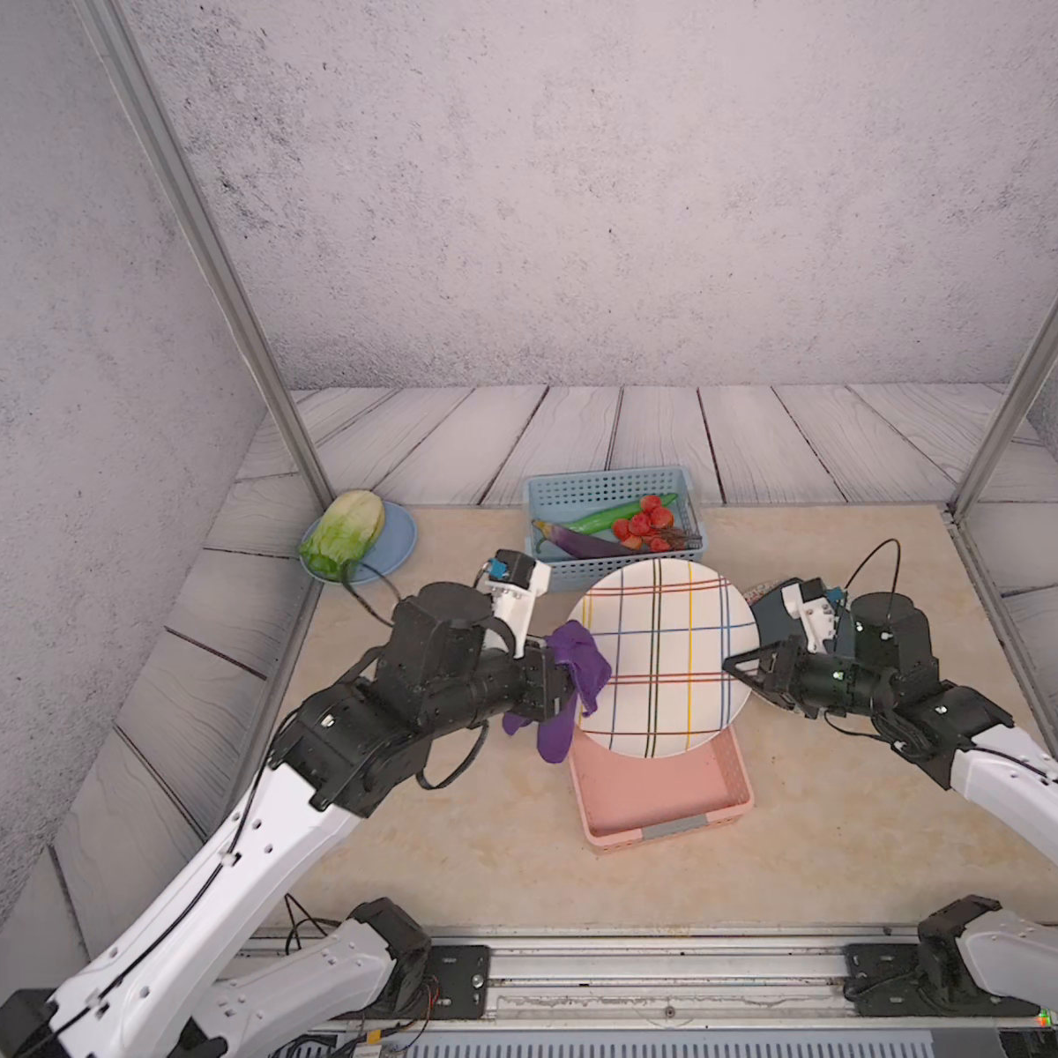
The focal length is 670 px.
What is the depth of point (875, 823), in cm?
86.6
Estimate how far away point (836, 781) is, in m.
0.908
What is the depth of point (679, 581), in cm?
84.9
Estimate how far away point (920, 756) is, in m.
0.574
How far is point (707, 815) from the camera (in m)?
0.789
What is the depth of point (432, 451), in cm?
118.2
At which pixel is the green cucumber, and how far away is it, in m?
(594, 524), 1.184 m
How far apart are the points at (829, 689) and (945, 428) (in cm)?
69.2
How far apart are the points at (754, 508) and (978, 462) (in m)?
0.394
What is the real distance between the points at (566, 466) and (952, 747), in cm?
81.4
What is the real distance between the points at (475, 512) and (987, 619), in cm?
89.8
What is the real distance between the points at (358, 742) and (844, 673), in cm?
46.3
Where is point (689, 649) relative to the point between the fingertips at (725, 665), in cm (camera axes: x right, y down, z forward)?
-3.8, -1.5, 2.3
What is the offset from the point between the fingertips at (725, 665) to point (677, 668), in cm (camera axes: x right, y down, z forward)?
-5.4, 0.7, 1.7
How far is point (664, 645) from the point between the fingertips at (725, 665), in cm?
8.0
